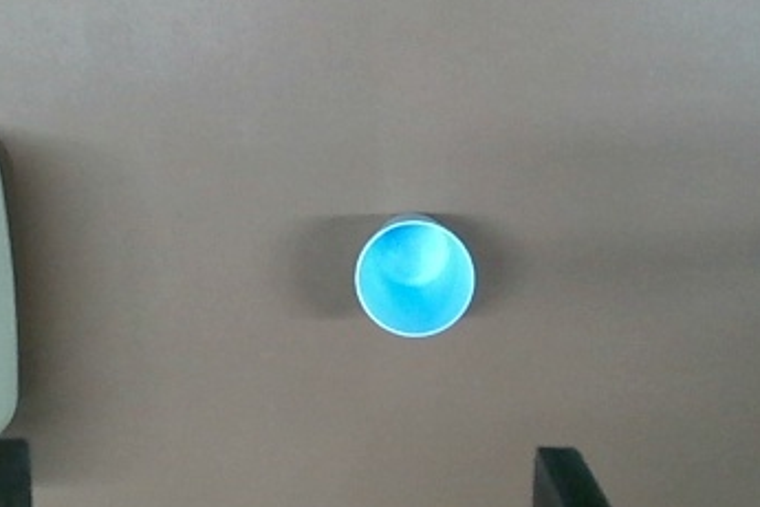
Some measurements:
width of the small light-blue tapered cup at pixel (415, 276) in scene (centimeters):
8
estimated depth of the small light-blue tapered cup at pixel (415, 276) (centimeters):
62
